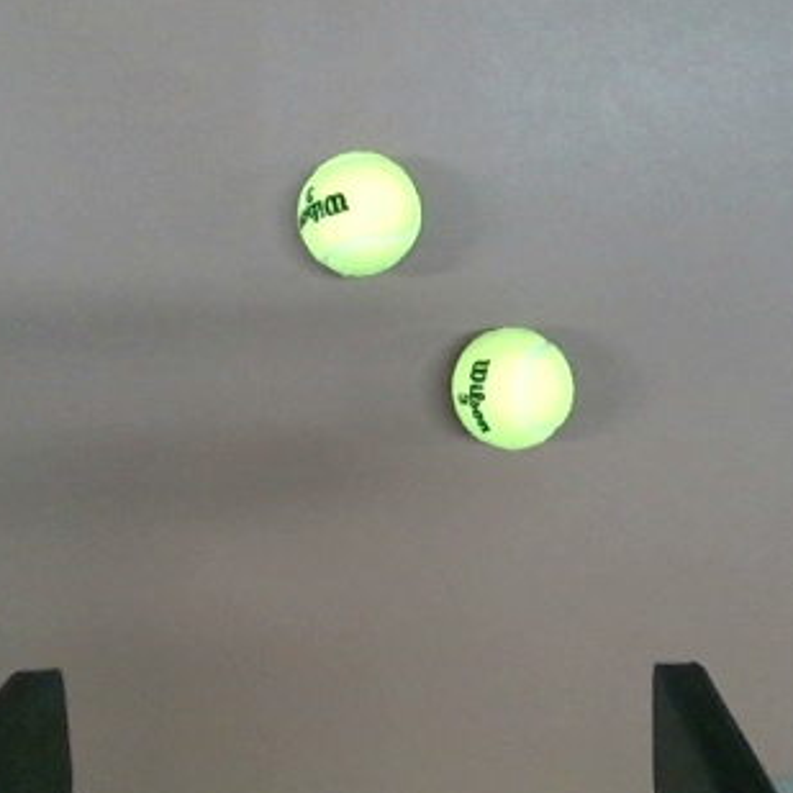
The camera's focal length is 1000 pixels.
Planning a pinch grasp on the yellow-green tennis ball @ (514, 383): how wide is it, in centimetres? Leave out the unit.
6.6
